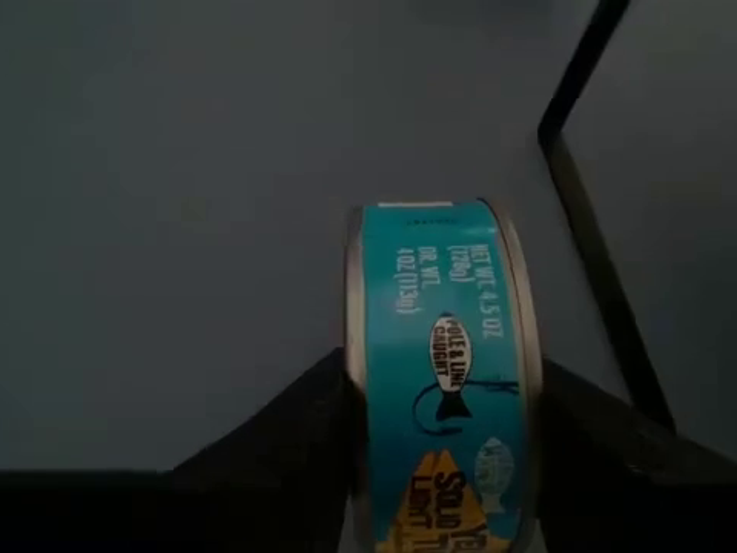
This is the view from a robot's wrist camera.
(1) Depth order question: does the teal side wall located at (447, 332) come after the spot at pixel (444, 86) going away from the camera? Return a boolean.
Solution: false
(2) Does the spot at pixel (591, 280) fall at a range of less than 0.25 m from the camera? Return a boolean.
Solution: true
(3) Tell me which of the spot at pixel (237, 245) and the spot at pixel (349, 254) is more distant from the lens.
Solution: the spot at pixel (237, 245)
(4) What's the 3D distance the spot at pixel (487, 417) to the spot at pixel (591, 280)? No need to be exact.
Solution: 0.13 m
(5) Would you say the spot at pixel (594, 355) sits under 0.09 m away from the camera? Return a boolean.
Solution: false
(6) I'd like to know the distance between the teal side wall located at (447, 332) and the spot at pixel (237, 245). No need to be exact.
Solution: 0.12 m
